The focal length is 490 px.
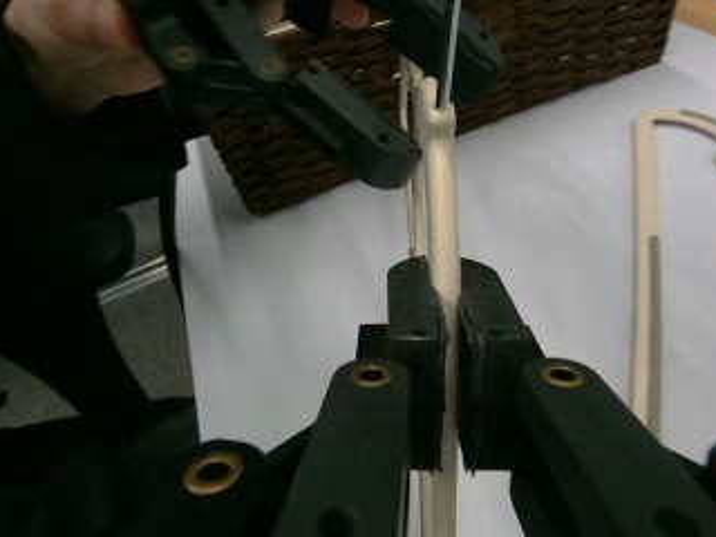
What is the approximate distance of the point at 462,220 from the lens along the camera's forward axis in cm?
33.1

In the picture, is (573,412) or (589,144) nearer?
(573,412)

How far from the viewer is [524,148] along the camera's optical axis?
0.365 metres

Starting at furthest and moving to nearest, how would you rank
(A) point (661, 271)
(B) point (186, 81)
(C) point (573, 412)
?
(A) point (661, 271) → (B) point (186, 81) → (C) point (573, 412)

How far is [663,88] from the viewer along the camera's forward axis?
0.374 m

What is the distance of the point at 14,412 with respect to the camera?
1.395 meters

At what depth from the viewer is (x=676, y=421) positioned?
210mm

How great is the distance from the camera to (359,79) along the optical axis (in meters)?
0.334

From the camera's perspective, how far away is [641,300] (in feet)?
0.829

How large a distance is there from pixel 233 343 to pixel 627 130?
321 mm

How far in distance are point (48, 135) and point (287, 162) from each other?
157mm

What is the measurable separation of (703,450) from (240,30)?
243 mm

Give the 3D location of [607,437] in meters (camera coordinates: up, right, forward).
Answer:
(-0.021, 0.031, 0.058)

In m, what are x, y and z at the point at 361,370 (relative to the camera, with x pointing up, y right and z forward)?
(-0.016, 0.001, 0.075)

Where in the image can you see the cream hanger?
(441, 213)

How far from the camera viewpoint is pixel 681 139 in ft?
1.085

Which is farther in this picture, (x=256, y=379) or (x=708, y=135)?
(x=708, y=135)

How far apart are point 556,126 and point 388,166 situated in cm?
29.2
